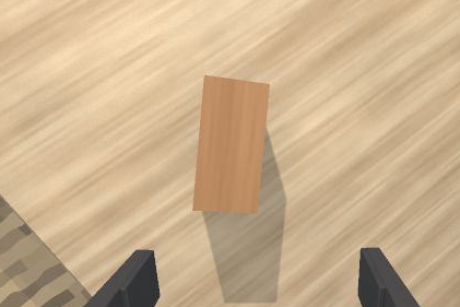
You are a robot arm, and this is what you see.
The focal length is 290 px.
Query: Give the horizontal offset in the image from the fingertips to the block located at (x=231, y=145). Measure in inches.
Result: 0.5 in to the left
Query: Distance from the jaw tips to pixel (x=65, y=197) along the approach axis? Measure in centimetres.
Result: Around 3.9 cm
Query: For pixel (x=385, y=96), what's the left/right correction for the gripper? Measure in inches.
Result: 3.0 in to the right
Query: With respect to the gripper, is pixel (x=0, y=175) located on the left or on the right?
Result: Left
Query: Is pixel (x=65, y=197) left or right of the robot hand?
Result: Left
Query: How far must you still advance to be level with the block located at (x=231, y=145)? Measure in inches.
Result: Around 1.0 in
